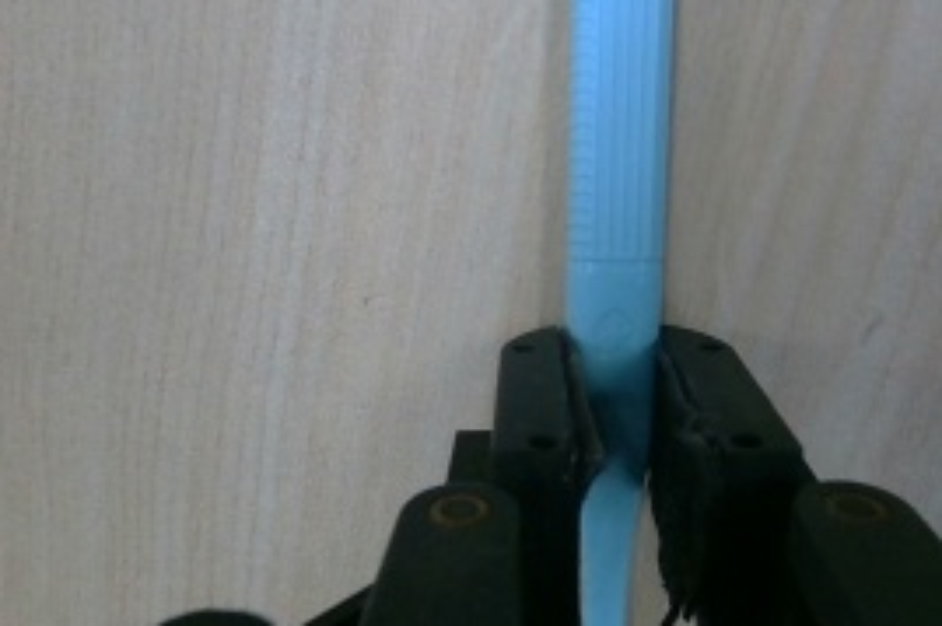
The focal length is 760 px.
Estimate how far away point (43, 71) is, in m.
0.10
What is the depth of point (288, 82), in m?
0.10
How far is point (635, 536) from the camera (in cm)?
9.8
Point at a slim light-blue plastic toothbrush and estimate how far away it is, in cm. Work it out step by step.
Pixel: (618, 180)
Opposite edges: (569, 333), (656, 337)
Apparent size = √((656 − 569)² + (337 − 333)²) = 87 px
True size ≈ 1.0 cm
Distance from the camera = focal length × true size / apparent size = 760 × 1.0 / 87 = 8.7 cm
